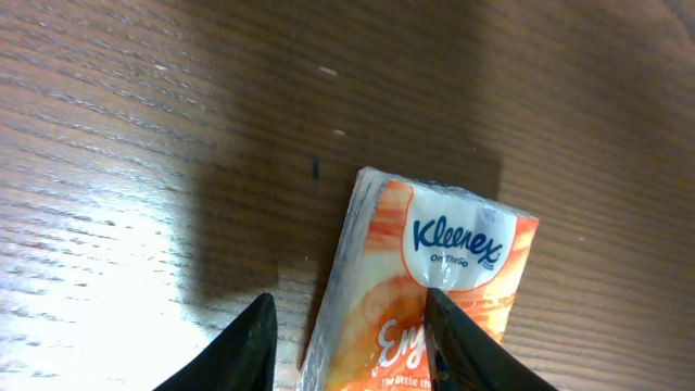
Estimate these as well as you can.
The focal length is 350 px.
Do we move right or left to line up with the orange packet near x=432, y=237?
right
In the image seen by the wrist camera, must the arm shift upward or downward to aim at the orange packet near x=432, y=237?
up
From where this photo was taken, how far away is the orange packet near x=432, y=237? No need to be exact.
approximately 3 in
